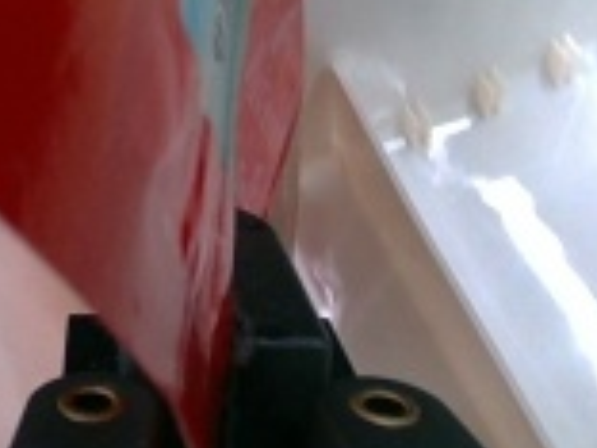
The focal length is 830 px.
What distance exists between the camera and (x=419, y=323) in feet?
0.87

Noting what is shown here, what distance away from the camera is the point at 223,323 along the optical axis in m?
0.08

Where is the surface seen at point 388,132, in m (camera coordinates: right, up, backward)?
(0.028, 0.031, -0.289)

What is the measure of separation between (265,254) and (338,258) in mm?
183

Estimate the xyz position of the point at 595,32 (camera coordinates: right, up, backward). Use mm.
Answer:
(93, 62, -295)

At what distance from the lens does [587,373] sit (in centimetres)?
26.0

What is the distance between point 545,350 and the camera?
264 mm

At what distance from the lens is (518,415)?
0.25m

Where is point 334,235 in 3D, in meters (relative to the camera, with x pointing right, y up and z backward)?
(0.010, -0.004, -0.279)

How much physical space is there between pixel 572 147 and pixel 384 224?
6.4cm

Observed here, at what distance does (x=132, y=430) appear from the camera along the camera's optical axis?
69 millimetres

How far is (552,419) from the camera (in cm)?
25.6

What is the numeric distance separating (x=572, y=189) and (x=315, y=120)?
0.266 feet

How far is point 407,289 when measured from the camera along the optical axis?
0.27 m

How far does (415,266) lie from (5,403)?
0.14 meters

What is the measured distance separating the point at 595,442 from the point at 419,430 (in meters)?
0.20

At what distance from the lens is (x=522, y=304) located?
27.0 cm

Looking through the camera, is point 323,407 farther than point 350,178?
No

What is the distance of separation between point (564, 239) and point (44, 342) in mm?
162
